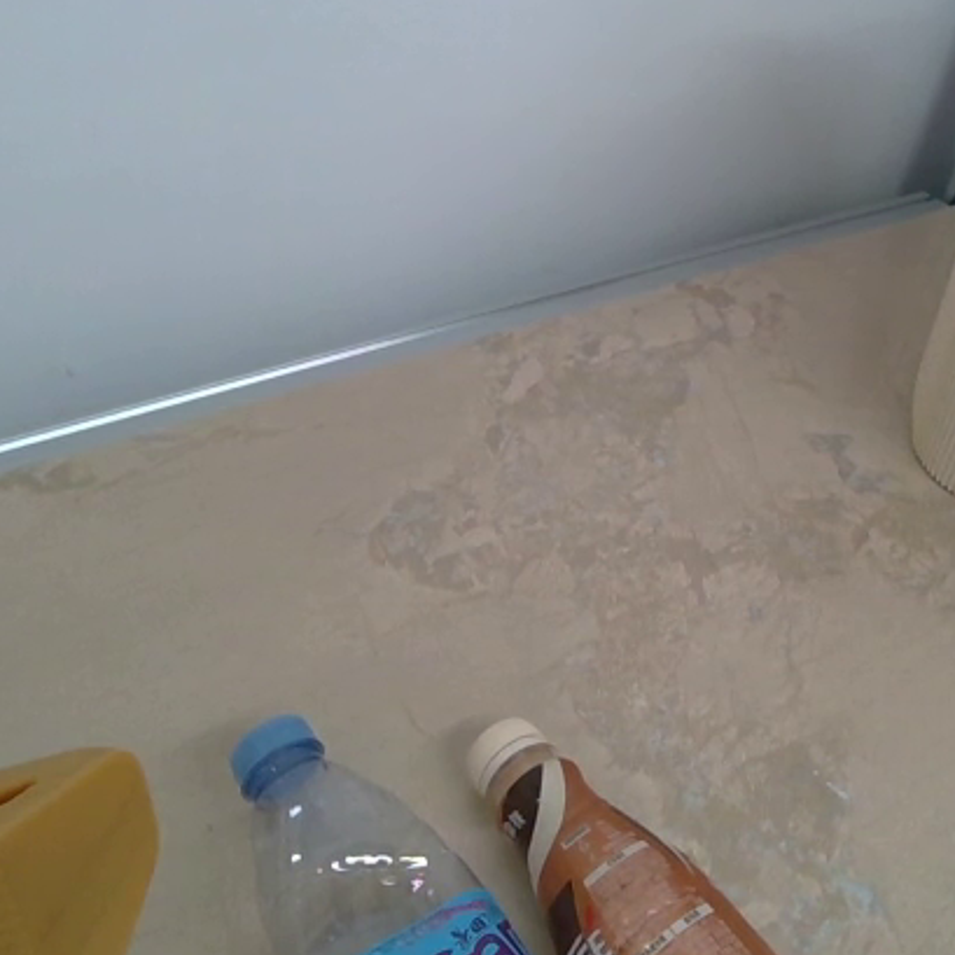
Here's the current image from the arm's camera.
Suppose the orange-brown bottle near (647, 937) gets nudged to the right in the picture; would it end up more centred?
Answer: no
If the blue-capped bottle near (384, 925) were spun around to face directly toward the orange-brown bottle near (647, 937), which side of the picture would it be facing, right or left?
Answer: right
